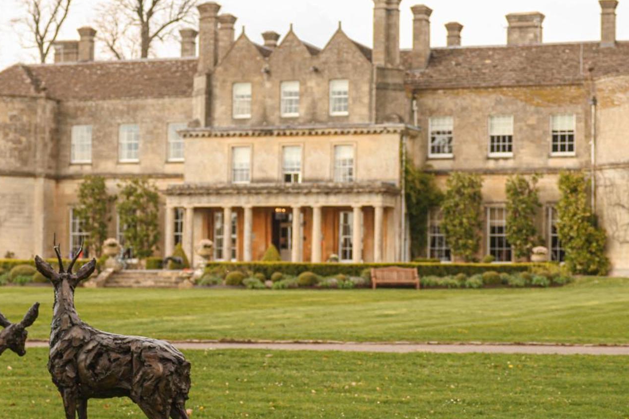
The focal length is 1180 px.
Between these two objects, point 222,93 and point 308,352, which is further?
point 222,93

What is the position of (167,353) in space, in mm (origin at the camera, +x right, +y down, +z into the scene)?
(-1167, 1140, 9304)

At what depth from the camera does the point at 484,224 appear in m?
43.9

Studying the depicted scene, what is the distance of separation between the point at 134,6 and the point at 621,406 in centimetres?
4737

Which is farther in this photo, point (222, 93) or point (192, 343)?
point (222, 93)

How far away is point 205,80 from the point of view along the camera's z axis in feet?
148

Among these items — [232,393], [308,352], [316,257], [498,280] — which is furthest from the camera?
[316,257]

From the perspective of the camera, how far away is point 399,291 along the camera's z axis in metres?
34.3

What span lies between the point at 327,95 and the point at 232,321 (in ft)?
73.3

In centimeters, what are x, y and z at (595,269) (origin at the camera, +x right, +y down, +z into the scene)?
(957, 206, 4063)

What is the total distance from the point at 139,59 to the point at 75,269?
46.6 ft

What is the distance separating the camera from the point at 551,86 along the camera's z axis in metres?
43.5

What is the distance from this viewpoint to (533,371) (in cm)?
1651

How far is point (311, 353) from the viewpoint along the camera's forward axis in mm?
17727

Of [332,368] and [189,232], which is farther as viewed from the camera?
[189,232]

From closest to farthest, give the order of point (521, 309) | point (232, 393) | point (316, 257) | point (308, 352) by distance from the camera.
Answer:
1. point (232, 393)
2. point (308, 352)
3. point (521, 309)
4. point (316, 257)

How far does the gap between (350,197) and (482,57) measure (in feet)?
27.9

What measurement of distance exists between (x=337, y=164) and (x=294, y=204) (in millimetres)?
2706

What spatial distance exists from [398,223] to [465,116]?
5.02 m

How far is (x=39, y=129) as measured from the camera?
47392 mm

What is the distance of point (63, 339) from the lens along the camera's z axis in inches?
373

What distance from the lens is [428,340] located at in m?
19.8

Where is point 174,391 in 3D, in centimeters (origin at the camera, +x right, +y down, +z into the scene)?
(-110, 144, 924)
